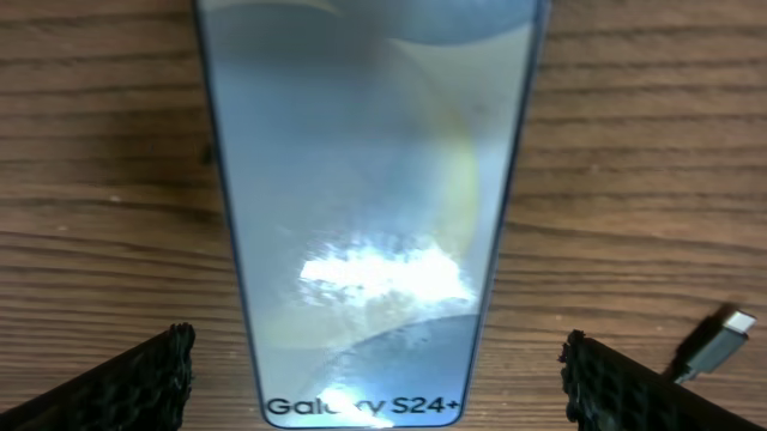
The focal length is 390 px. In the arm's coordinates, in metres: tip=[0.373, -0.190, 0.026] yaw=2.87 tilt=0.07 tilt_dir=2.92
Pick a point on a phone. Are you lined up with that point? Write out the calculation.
Phone: pixel (373, 205)
Going straight down, the gripper lands at: (375, 290)
Gap right in the image ≈ -0.001 m
Gap up in the image ≈ 0.029 m
Image right, in the arm's axes = (cos(yaw), sin(yaw)) = (cos(2.87), sin(2.87)) = (-0.963, 0.268)
Image up, in the arm's axes = (-sin(yaw), cos(yaw)) = (-0.268, -0.963)
Move = gap right · image right + gap up · image up = -0.001 · (-0.963, 0.268) + 0.029 · (-0.268, -0.963) = (-0.007, -0.028) m
Goal = tip + move = (0.373, -0.190) + (-0.007, -0.028) = (0.366, -0.218) m
Length of the move = √((-0.007)² + (-0.028)²) = 0.029 m
Lined up (within 0.02 m)? 0.029 ≥ 0.02, so no
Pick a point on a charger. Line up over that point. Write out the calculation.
Charger: pixel (719, 341)
Going straight down, the gripper lands at: (375, 290)
Gap right in the image ≈ 0.125 m
Gap up in the image ≈ -0.030 m
Image right, in the arm's axes = (cos(yaw), sin(yaw)) = (cos(2.87), sin(2.87)) = (-0.963, 0.268)
Image up, in the arm's axes = (-sin(yaw), cos(yaw)) = (-0.268, -0.963)
Move = gap right · image right + gap up · image up = 0.125 · (-0.963, 0.268) + (-0.030) · (-0.268, -0.963) = (-0.112, 0.062) m
Goal = tip + move = (0.373, -0.190) + (-0.112, 0.062) = (0.261, -0.128) m
Length of the move = √((-0.112)² + 0.062²) = 0.128 m
Lined up already (within 0.02 m)? 0.128 ≥ 0.02, so no
